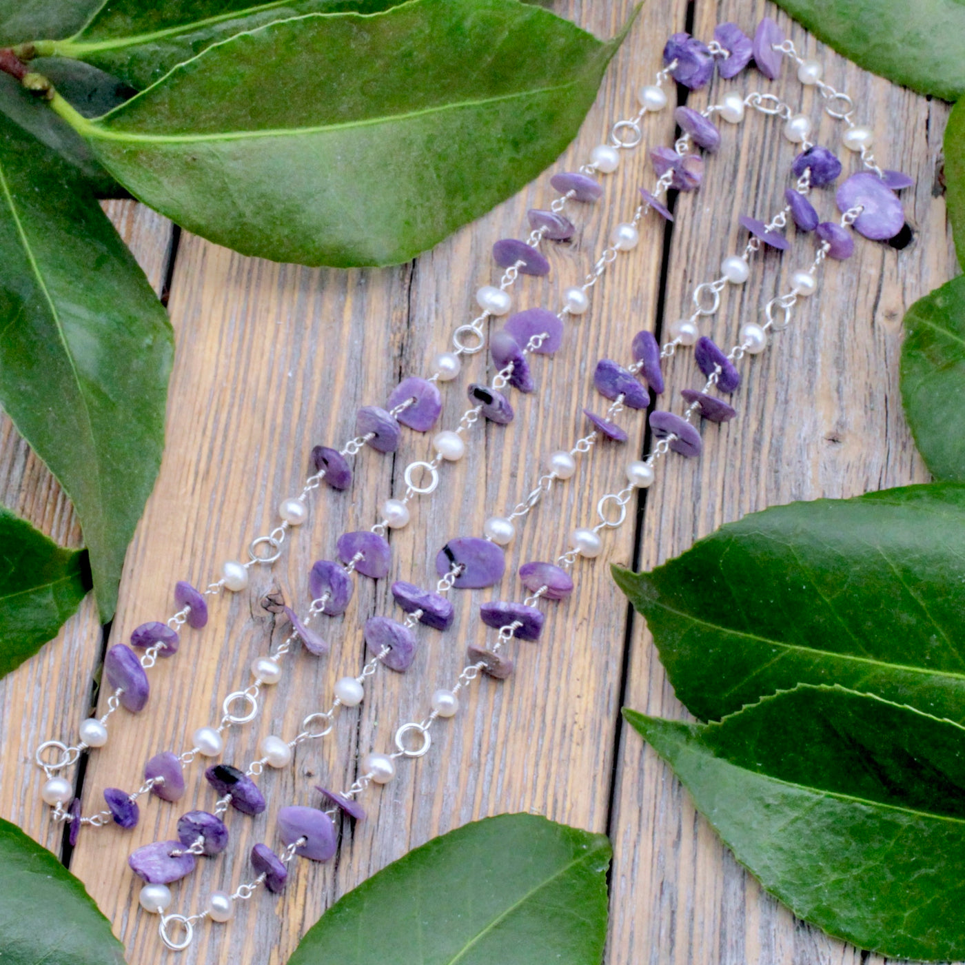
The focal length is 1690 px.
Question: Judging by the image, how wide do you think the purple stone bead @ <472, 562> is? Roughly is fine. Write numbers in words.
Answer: One centimetre

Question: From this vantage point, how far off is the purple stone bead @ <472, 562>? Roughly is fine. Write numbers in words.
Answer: Thirty-seven centimetres

